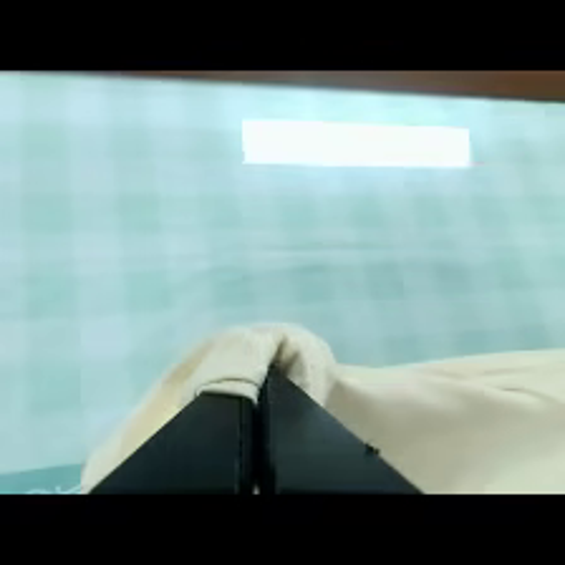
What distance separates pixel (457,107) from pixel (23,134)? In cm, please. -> 48.0 centimetres
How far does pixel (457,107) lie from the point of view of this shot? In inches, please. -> 28.0 inches
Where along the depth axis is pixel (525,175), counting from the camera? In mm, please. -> 704 millimetres
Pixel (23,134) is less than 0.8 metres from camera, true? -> Yes
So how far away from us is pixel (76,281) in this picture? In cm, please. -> 50.2 centimetres
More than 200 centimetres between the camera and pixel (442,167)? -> No
